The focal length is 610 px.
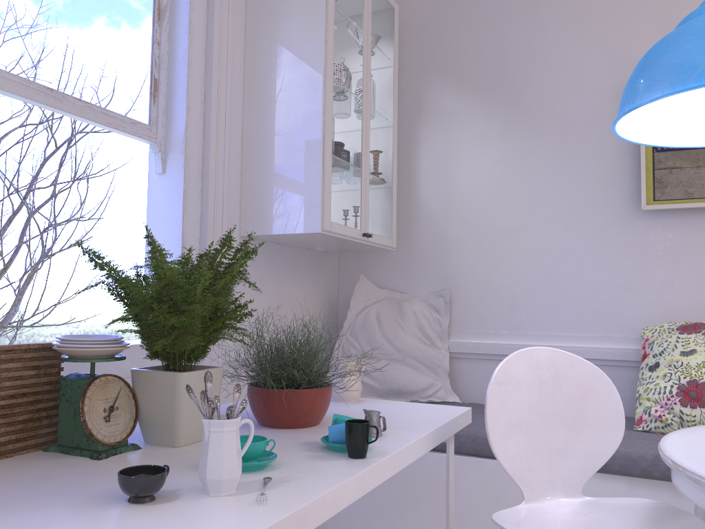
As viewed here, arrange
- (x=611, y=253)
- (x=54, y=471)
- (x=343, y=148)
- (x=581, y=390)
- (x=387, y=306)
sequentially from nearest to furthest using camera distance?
(x=54, y=471) < (x=581, y=390) < (x=343, y=148) < (x=611, y=253) < (x=387, y=306)

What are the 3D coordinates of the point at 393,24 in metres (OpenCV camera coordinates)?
(0.21, -1.24, 3.16)

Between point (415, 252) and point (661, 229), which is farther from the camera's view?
point (415, 252)

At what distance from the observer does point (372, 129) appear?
2880 mm

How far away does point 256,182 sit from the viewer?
256 centimetres

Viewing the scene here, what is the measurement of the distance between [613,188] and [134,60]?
7.03ft

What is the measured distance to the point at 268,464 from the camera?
4.07 ft

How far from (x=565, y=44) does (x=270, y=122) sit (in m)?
1.53

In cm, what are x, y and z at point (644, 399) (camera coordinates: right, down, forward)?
(113, 52, 237)

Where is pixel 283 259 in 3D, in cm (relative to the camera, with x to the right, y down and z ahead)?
(-33, -2, 289)

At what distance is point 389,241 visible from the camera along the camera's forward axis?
3.05 metres

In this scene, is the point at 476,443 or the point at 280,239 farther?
the point at 280,239

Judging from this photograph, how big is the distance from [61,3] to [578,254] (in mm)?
2348

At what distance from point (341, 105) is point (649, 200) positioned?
4.70 feet

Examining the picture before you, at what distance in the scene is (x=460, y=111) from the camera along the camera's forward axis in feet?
10.4

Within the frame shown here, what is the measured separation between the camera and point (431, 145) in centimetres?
324

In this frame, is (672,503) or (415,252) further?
(415,252)

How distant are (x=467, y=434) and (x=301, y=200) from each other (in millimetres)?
1113

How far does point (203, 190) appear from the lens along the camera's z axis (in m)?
2.41

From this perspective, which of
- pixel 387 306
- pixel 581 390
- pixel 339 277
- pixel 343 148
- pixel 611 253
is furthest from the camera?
pixel 339 277

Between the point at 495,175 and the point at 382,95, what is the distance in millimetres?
694

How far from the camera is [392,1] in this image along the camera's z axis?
10.3 ft

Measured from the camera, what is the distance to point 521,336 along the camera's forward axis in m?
2.97
